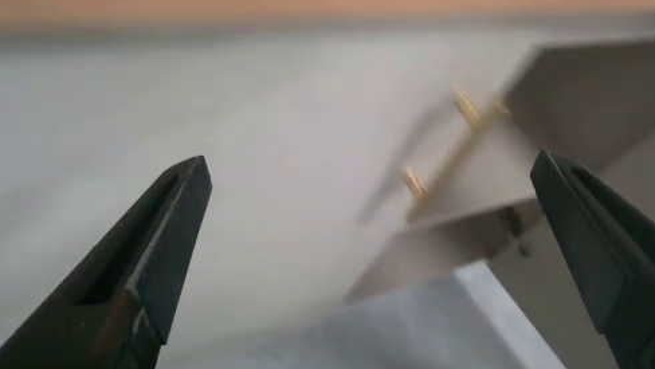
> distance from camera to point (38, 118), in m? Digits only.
0.140
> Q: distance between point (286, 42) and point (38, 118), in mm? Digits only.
84
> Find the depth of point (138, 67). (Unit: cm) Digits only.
13.9
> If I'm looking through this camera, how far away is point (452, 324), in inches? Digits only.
34.9
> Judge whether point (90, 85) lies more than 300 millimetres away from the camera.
no
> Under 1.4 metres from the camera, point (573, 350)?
yes
